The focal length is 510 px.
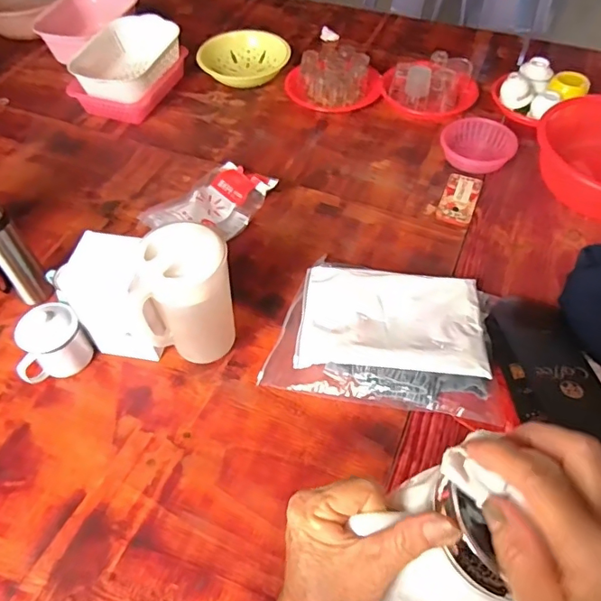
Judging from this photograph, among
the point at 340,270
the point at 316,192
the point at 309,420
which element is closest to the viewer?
the point at 309,420

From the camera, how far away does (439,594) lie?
10.94 inches

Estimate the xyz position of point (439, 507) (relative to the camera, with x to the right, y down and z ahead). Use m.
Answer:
(0.076, 0.113, 0.278)

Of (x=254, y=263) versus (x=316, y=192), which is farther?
(x=316, y=192)

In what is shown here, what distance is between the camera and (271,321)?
0.92 metres

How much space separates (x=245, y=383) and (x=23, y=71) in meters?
1.36

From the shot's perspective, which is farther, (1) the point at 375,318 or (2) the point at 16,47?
(2) the point at 16,47

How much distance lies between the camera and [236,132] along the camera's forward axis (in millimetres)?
1305

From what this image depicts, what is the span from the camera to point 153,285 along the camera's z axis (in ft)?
2.33

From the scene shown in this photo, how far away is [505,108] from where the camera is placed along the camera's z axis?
50.88 inches

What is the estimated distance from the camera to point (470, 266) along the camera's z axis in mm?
1001

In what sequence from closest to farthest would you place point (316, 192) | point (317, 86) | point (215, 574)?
point (215, 574), point (316, 192), point (317, 86)

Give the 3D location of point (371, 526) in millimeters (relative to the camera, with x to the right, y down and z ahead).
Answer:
(40, 126, 284)

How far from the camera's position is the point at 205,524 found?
72.3cm

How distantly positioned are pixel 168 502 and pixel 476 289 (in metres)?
0.63

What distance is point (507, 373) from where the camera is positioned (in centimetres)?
83.0

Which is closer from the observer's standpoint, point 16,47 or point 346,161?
point 346,161

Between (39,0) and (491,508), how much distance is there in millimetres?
2008

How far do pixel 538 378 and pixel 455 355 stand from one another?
0.398 ft

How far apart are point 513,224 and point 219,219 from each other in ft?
2.02

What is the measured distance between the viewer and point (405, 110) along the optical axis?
1356mm

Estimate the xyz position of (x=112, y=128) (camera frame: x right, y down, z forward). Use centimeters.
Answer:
(-49.5, -45.2, 133.7)

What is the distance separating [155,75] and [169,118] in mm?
109
